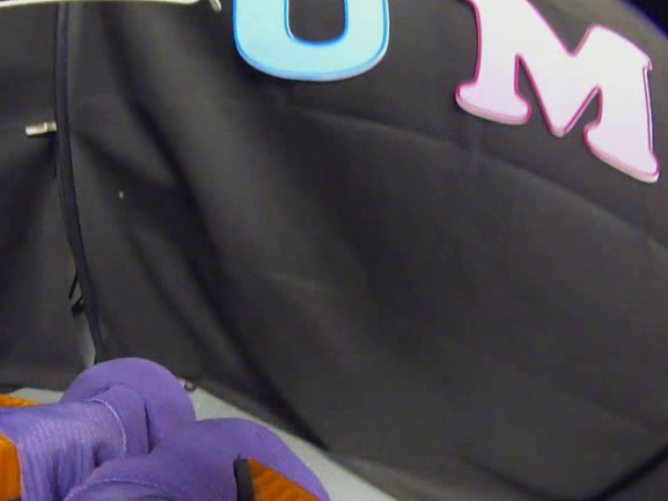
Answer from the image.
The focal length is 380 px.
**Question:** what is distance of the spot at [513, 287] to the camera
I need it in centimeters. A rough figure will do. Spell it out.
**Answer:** Fifty-six centimetres

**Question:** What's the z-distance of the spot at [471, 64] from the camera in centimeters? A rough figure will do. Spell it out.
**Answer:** Forty-six centimetres

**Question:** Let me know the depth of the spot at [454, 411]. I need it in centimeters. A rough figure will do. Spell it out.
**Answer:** Sixty-eight centimetres

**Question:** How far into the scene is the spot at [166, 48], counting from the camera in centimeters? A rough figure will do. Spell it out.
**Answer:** Fifty-eight centimetres

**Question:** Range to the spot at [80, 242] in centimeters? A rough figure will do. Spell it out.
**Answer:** Seventy-four centimetres

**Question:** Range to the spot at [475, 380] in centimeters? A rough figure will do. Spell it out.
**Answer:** Sixty-four centimetres

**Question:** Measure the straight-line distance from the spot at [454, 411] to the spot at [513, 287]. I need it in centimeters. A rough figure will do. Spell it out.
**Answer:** Thirty-two centimetres

